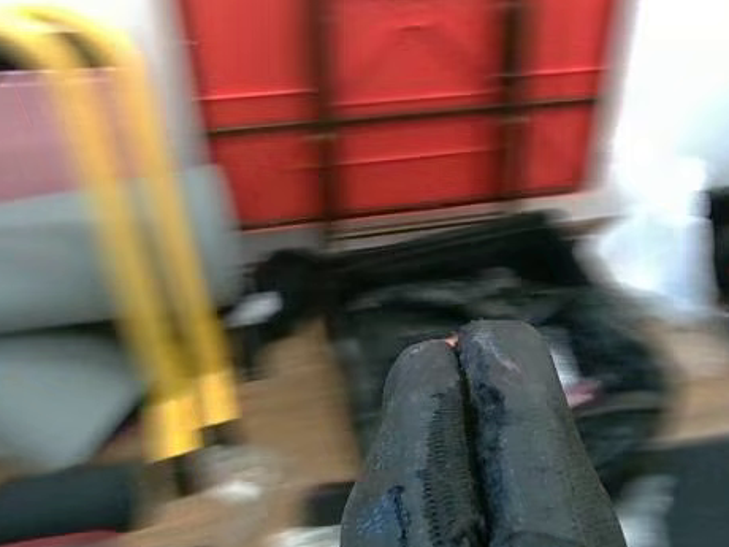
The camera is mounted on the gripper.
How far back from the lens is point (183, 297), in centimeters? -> 114.5
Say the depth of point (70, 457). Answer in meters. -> 1.055
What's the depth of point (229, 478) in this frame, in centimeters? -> 108.2
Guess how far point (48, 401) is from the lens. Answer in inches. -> 41.7
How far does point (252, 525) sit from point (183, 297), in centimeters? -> 39.4
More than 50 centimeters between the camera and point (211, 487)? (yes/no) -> Yes
